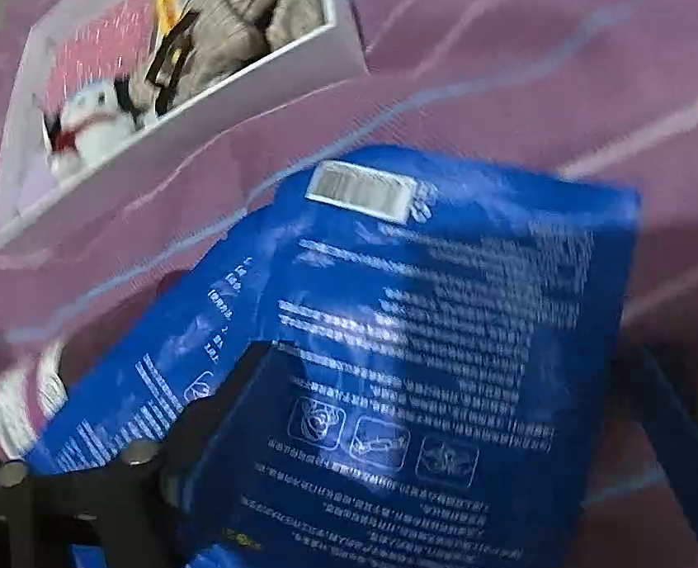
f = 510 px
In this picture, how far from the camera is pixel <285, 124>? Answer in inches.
7.6 inches
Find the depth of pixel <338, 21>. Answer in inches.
7.3 inches
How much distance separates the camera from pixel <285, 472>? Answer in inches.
4.6 inches
